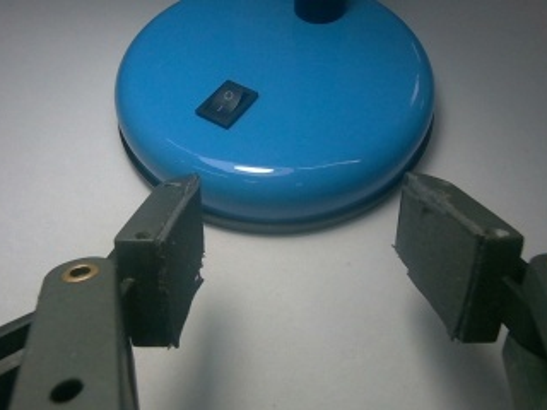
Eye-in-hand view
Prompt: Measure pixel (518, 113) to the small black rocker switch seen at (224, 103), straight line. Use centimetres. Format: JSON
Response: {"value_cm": 14.0}

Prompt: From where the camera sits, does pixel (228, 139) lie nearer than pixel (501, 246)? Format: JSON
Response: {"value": false}

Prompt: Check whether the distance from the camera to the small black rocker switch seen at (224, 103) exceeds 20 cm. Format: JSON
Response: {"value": false}

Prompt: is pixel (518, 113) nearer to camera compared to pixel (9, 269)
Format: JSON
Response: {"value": false}

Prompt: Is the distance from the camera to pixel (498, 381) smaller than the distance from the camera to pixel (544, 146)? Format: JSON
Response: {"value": true}

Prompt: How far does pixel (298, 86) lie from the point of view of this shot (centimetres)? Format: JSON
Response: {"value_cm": 14.9}

